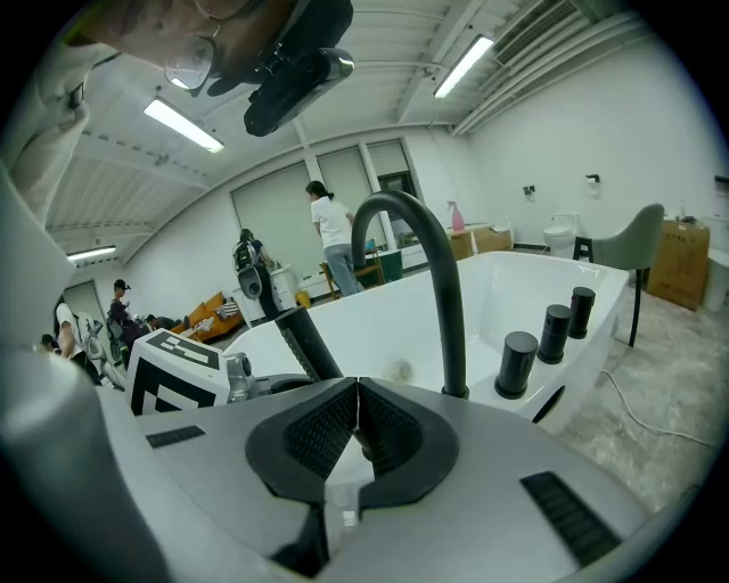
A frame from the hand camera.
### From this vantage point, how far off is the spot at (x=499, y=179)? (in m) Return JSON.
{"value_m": 2.34}

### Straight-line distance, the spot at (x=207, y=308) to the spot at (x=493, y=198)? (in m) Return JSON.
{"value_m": 5.85}

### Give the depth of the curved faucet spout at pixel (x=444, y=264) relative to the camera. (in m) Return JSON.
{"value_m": 0.14}

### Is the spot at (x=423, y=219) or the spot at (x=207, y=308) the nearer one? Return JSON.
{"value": "spot at (x=423, y=219)"}

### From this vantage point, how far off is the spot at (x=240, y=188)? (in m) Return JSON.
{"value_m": 2.45}

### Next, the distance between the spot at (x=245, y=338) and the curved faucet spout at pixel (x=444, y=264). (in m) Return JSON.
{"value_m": 0.89}

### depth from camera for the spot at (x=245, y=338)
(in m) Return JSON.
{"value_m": 0.71}

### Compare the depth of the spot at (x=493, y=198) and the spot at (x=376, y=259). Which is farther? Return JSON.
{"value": "spot at (x=493, y=198)"}

